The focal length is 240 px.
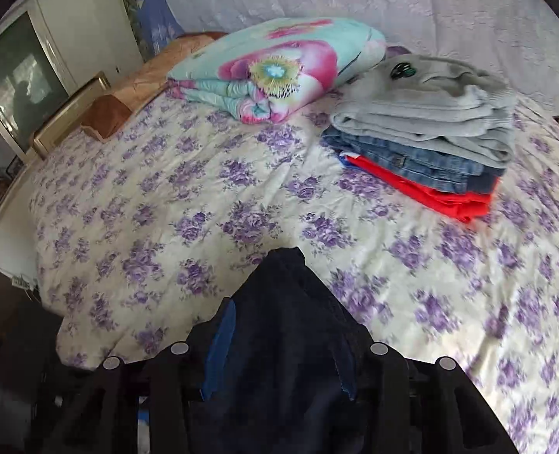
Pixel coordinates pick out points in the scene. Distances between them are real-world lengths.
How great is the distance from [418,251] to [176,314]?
0.31 metres

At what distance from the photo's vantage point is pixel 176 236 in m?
0.32

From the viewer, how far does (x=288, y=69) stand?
0.37m

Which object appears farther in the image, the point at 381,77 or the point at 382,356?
the point at 381,77

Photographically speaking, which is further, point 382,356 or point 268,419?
point 268,419

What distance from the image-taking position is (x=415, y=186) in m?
0.29

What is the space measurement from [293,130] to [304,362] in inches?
14.31

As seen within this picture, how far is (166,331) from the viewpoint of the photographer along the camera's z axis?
0.817ft

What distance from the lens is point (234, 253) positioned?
0.971 feet

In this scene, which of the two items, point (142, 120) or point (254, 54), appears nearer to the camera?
point (254, 54)

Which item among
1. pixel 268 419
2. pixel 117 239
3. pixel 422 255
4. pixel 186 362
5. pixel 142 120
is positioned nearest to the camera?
pixel 186 362

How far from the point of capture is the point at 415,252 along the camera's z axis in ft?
0.87

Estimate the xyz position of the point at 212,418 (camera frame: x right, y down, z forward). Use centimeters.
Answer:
(-6.7, 18.7, 17.5)

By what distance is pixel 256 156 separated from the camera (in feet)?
1.26

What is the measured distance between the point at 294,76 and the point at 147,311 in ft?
1.44

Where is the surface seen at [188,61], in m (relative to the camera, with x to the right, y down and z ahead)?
(-0.271, -0.502, 0.560)

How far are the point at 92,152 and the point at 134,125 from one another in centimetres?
16.6

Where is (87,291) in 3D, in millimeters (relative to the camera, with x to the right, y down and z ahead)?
(-316, 100, 291)

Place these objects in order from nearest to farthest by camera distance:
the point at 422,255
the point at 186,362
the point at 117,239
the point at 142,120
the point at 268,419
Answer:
the point at 186,362
the point at 268,419
the point at 422,255
the point at 117,239
the point at 142,120

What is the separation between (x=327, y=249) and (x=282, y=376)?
153 millimetres

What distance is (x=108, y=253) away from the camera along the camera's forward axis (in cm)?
32.6

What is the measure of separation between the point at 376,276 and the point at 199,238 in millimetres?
230

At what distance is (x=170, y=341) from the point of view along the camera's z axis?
0.24 meters
